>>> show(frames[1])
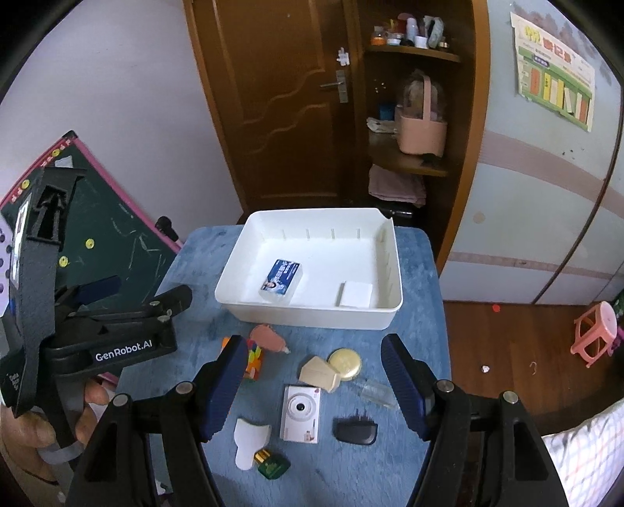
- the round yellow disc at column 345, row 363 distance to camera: 36 centimeters
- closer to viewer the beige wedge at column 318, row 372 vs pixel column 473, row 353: the beige wedge at column 318, row 372
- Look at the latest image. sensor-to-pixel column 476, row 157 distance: 53 centimeters
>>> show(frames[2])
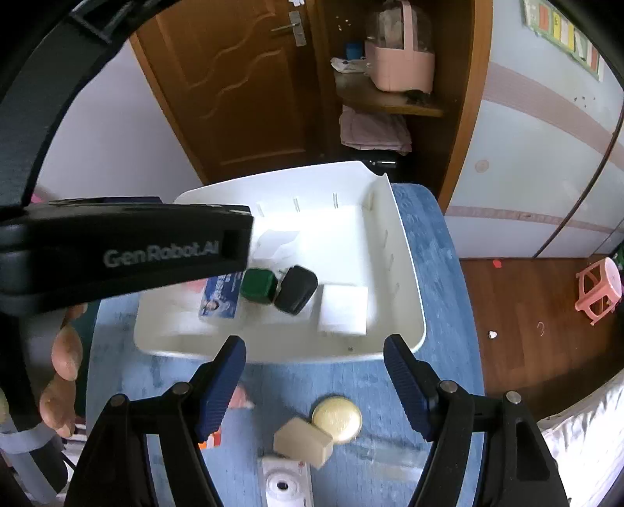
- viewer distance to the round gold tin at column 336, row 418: 22 centimeters
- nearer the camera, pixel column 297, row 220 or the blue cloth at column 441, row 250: the blue cloth at column 441, row 250
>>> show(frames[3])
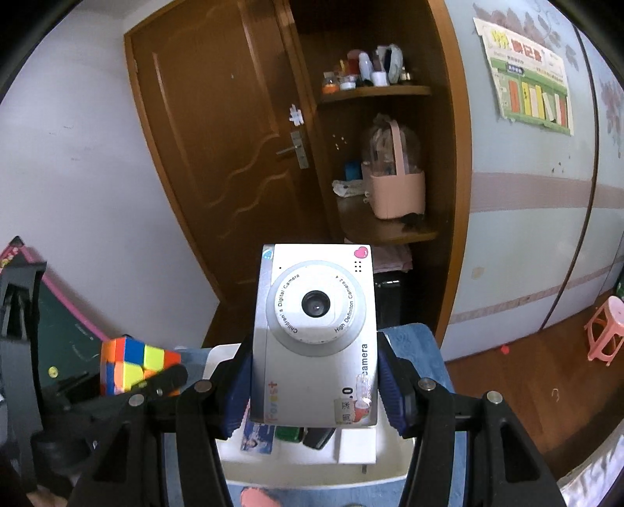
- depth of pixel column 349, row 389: 9 centimeters
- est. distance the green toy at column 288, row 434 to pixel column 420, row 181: 71 centimeters
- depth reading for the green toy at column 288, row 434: 29 centimeters
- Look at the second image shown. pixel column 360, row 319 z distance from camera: 25 centimeters
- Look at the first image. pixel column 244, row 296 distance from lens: 48 centimeters
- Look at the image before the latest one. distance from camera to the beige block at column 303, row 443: 20 centimeters
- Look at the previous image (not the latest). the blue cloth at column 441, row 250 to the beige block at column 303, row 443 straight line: 30 centimeters
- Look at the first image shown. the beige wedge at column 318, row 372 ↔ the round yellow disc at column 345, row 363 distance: 5 centimeters
